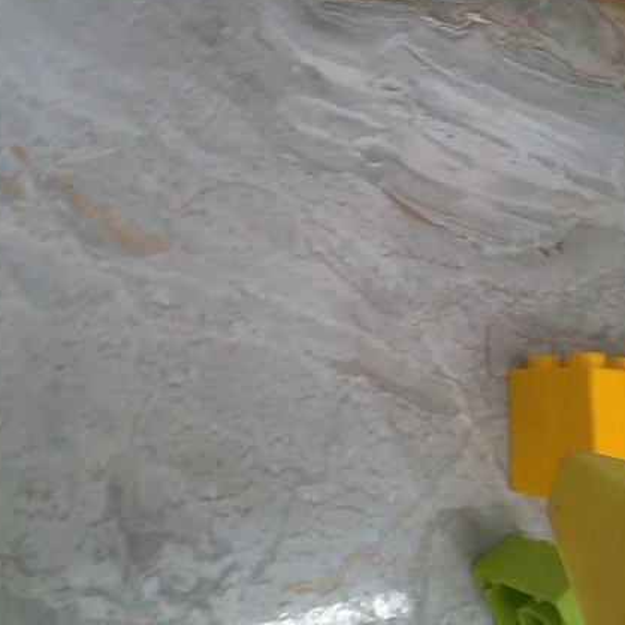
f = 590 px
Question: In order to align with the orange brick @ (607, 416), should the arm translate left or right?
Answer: right

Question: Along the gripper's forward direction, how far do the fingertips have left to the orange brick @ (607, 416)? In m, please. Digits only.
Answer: 0.062

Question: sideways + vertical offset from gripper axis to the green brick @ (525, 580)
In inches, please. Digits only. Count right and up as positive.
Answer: (2.9, -2.9)

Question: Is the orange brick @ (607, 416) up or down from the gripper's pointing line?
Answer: down

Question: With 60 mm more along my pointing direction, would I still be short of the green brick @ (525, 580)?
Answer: no

